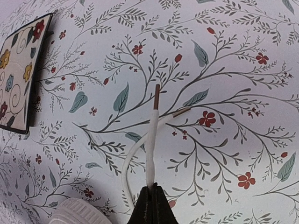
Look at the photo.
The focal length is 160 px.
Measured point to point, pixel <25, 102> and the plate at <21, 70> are 7.7 centimetres apart.
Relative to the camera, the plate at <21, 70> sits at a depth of 22.0 centimetres.
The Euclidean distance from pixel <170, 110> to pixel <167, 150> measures 3.9 centimetres.
